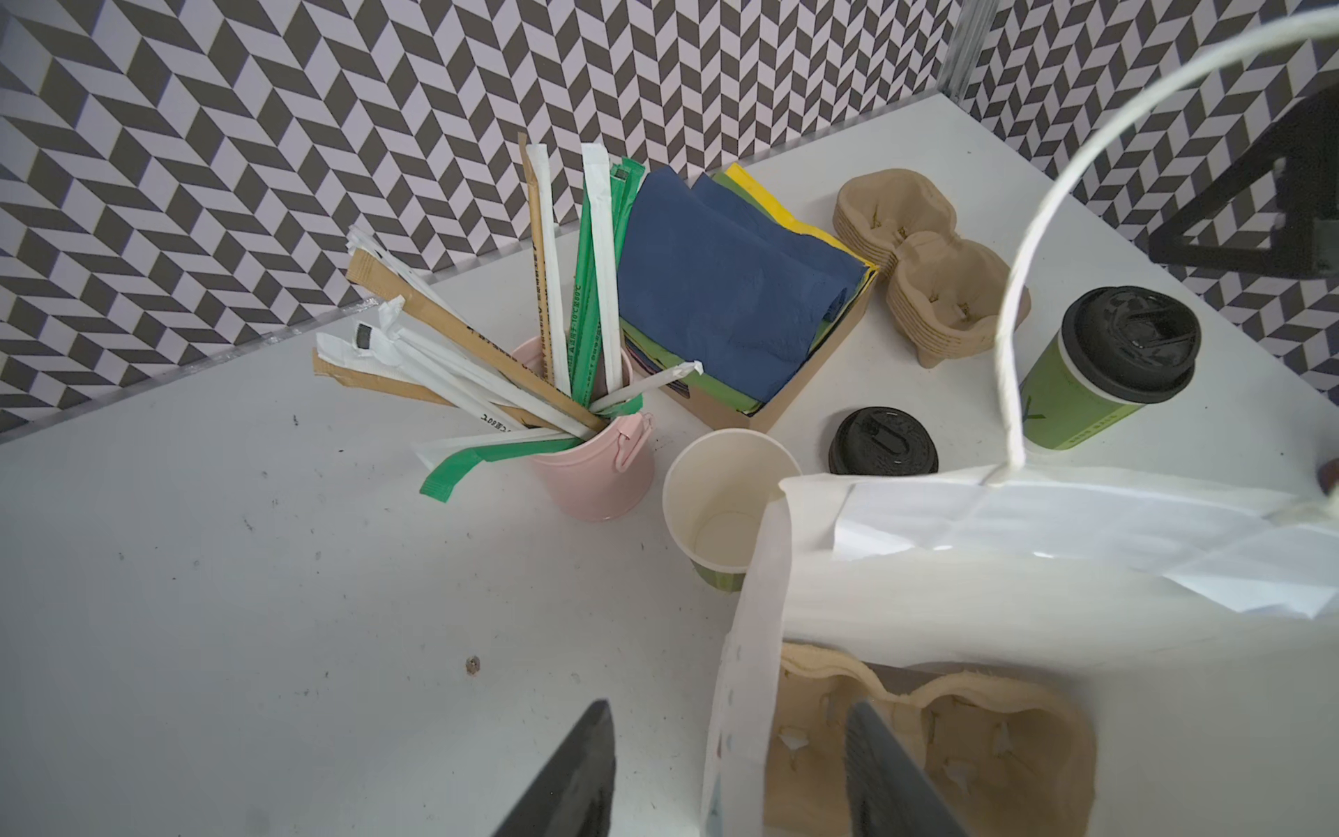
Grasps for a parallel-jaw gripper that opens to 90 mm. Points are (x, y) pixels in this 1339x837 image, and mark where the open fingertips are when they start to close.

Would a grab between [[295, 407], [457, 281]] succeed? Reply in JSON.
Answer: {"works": true}

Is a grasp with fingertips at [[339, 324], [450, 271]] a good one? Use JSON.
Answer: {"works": true}

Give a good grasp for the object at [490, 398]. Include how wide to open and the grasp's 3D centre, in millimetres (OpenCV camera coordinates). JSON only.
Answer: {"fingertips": [[363, 301], [439, 260]], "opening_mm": 41, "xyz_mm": [-157, -80, 239]}

